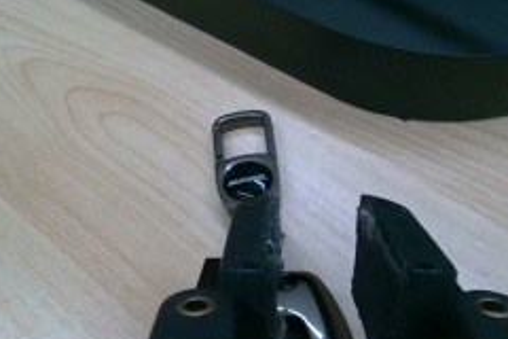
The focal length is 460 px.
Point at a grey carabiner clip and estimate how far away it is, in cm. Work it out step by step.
Location: (246, 172)
Opposite edges: (216, 165), (276, 156)
Size in the image = √((276 - 216)² + (165 - 156)²) = 61 px
True size ≈ 2.0 cm
Distance from the camera = focal length × true size / size in the image = 460 × 2.0 / 61 = 15.1 cm
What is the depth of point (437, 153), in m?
0.16
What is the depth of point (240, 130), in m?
0.17
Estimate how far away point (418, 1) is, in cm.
19.1
